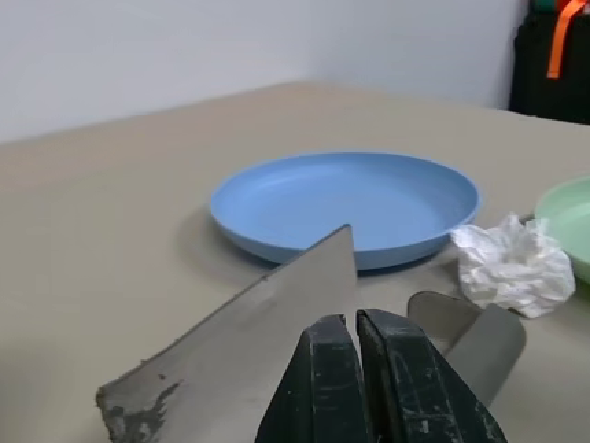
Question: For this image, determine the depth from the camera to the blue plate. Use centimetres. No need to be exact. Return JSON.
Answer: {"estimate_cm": 40}

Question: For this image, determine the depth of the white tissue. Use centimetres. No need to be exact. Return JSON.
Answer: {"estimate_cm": 26}

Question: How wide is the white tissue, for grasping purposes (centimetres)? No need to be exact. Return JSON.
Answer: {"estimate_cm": 5}

